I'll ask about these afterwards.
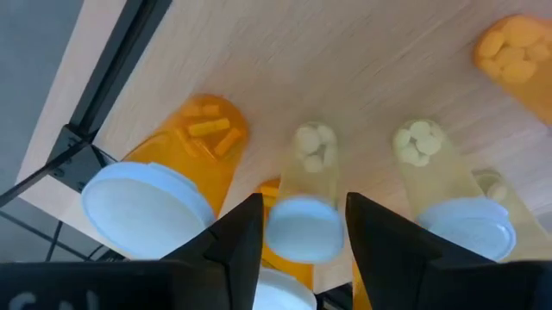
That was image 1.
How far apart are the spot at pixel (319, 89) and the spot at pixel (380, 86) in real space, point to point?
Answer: 0.027 metres.
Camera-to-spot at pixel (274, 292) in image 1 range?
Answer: 0.107 metres.
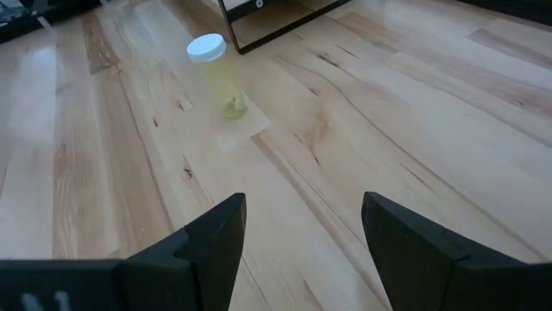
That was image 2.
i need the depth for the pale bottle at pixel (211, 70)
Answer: 0.198 metres.
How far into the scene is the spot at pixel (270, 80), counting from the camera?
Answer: 0.256 metres.
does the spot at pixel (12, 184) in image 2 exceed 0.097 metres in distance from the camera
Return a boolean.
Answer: True
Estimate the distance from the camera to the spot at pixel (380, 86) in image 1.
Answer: 0.122 metres.
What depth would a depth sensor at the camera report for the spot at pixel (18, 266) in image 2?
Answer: 0.035 metres.
